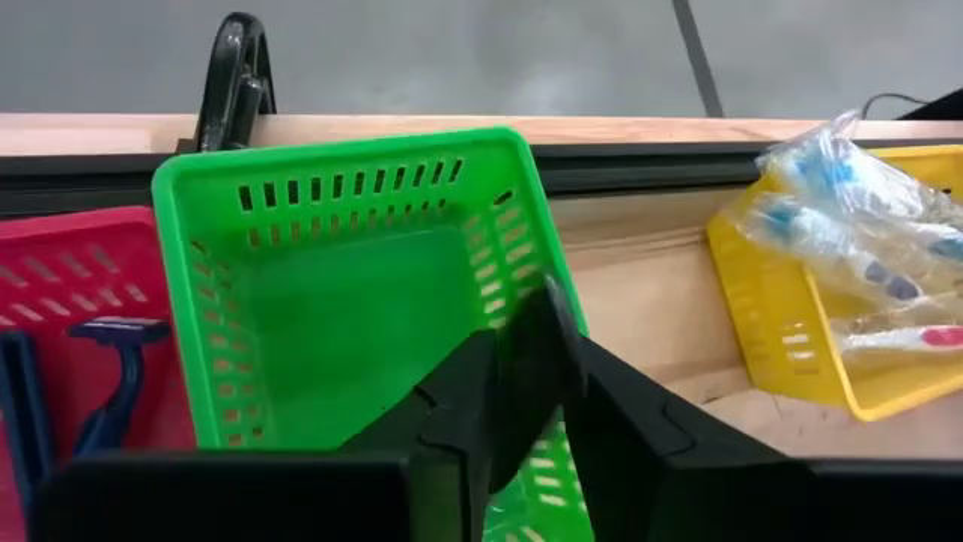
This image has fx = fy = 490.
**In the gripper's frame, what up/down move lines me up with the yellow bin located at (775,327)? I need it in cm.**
4.3 centimeters down

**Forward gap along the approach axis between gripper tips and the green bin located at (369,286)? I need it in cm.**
8.4 centimeters

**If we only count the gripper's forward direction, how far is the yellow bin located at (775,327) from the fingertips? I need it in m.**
0.105 meters

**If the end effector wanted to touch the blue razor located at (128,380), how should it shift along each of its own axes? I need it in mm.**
124 millimeters to the left, 29 millimeters down, 37 millimeters forward

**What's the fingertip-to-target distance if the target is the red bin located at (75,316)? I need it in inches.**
5.8 inches

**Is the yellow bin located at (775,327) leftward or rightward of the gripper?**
Right

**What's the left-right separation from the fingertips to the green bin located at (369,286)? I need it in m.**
0.056 meters to the left

